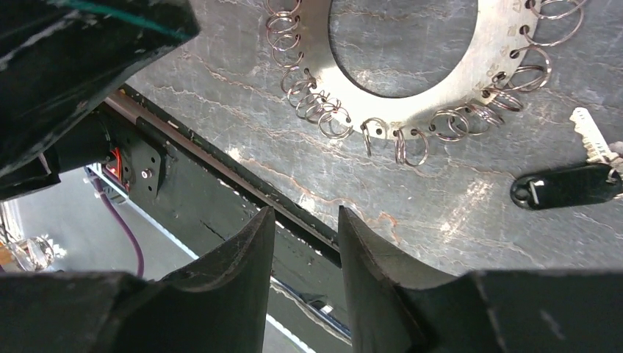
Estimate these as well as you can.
Point (70,60) or point (494,238), farther from camera?
Answer:
Point (494,238)
Point (340,290) or point (494,66), farther from camera?
Answer:
Point (340,290)
Point (53,254) or point (286,254), farther from camera?
Answer:
Point (53,254)
